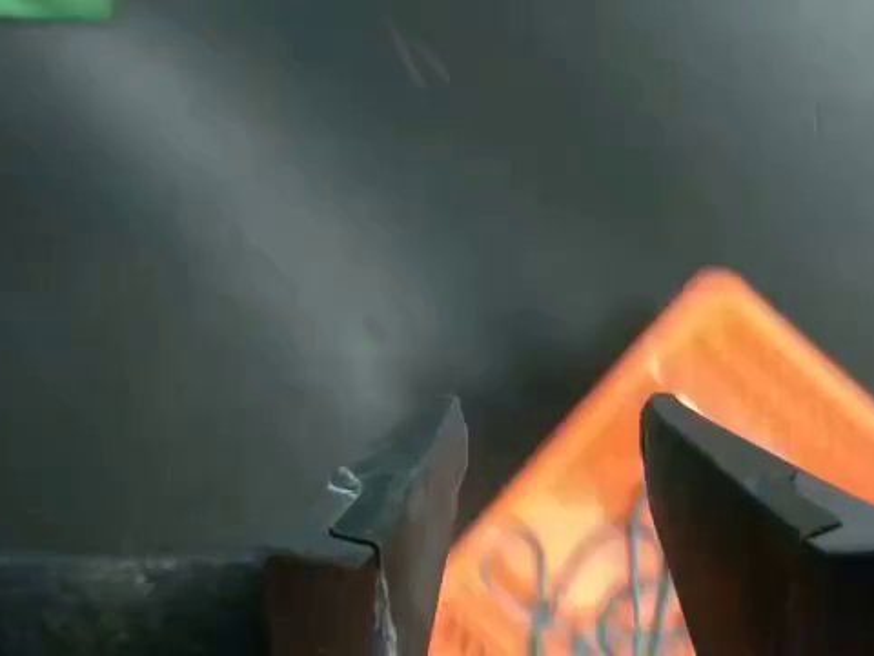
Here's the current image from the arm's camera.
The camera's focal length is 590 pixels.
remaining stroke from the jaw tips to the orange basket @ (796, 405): 9.8 centimeters
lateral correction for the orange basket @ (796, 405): right
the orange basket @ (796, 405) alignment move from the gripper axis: right: 9.6 centimeters; down: 4.7 centimeters
